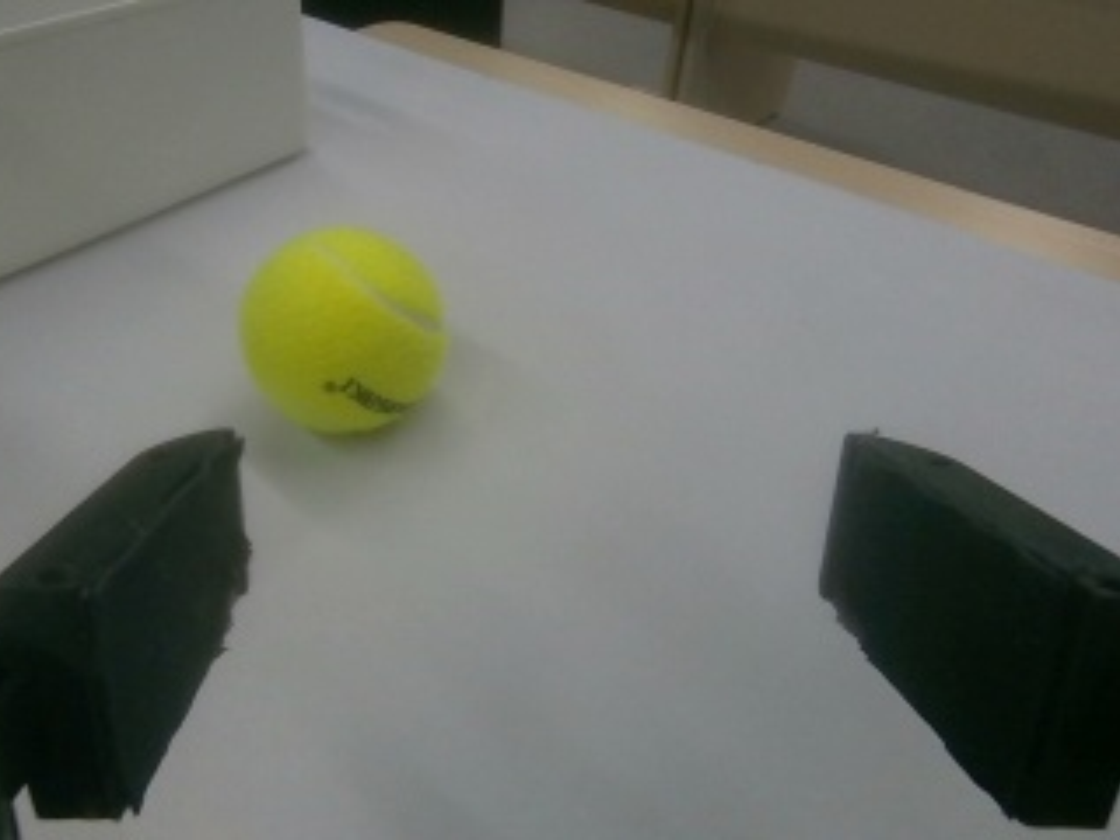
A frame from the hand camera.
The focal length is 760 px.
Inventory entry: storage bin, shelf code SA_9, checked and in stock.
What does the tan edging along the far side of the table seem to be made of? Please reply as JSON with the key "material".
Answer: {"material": "wood"}
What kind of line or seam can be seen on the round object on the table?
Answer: A pale, curved seam runs across its upper right side.
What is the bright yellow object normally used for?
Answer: Playing tennis
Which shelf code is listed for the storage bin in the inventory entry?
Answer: SA_9
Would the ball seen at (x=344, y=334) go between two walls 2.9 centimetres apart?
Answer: no
